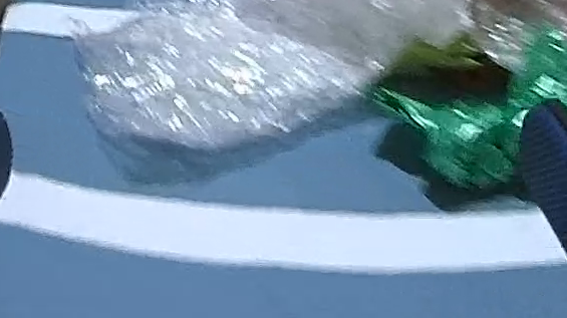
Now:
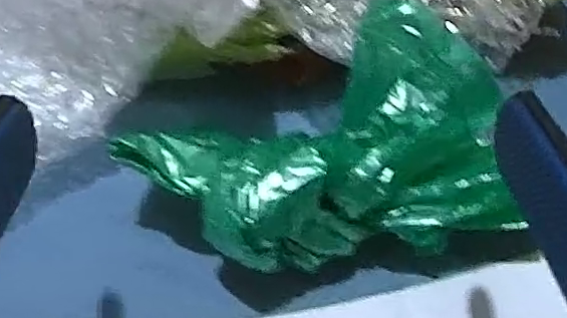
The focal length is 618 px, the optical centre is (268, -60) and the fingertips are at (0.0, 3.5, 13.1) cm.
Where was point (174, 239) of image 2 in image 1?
[395, 165]
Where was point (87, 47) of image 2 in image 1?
[358, 41]
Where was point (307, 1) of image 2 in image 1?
[494, 32]
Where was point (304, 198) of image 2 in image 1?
[489, 137]
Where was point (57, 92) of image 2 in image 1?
[333, 67]
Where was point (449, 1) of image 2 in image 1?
out of view
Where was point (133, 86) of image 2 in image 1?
[386, 68]
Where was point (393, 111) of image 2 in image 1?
[542, 93]
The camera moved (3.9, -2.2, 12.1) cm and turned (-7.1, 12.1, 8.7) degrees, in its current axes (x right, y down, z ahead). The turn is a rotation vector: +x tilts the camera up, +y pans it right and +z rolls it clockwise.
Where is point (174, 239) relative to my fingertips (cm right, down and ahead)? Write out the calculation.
Same point in image 1: (395, 165)
Lens distortion: large, but it has little effect on this depth
With the camera's turn undone = (395, 165) rotated by (7.1, -12.1, -8.7) degrees = (286, 67)
Parallax in y = 67 - 239 = -172 px
Pixels from centre = 67 - (-60) = 127 px
Depth = (focal length · move down - pixels from centre · move ahead) / parallax = (618 · (-2.2) - 127 · 12.1) / (-172) = (-1359.6 - 1536.7) / (-172) = -2896.3 / (-172) = 16.8 cm
Right of the camera ≈ -2.9 cm
Down from the camera ≈ 8.9 cm
From the fingertips = (right, down, depth) - fingertips = (-2.9, 8.9, 16.8) - (0.0, 3.5, 13.1) = (-2.9, 5.4, 3.7) cm
Between the fingers? no
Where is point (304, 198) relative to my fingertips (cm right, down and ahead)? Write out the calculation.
Same point in image 1: (489, 137)
Lens distortion: large, but it has little effect on this depth
With the camera's turn undone = (489, 137) rotated by (7.1, -12.1, -8.7) degrees = (366, 24)
Parallax in y = 24 - 198 = -174 px
Pixels from centre = 24 - (-60) = 84 px
Depth = (focal length · move down - pixels from centre · move ahead) / parallax = (618 · (-2.2) - 84 · 12.1) / (-174) = (-1359.6 - 1016.4) / (-174) = -2376 / (-174) = 13.7 cm
Right of the camera ≈ 0.8 cm
Down from the camera ≈ 6.1 cm
From the fingertips = (right, down, depth) - fingertips = (0.8, 6.1, 13.7) - (0.0, 3.5, 13.1) = (0.8, 2.6, 0.6) cm
Between the fingers? no
